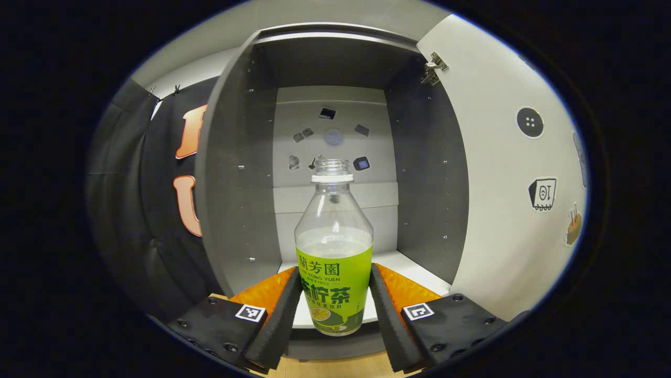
camera-to-point at (441, 103) minus camera-to-point at (329, 233)? Answer in mm. -> 136 millimeters
The point at (198, 211) and the point at (201, 257): which of them is farther from the lens? -> the point at (201, 257)
What's the spatial distance between the point at (341, 265) and the point at (358, 92)? Answer in mm. -> 561 millimeters
What's the 3D distance the point at (301, 142) to the point at (198, 211)? Answer in mm. -> 368 millimeters
Who's farther from the camera here, the point at (341, 265) or the point at (358, 92)? -> the point at (358, 92)
the depth at the point at (301, 142)? Answer in mm. -> 452 millimeters
Estimate how far the point at (329, 233) lies from the point at (441, 103) in the physical scene. Answer in mm. -> 338 millimeters
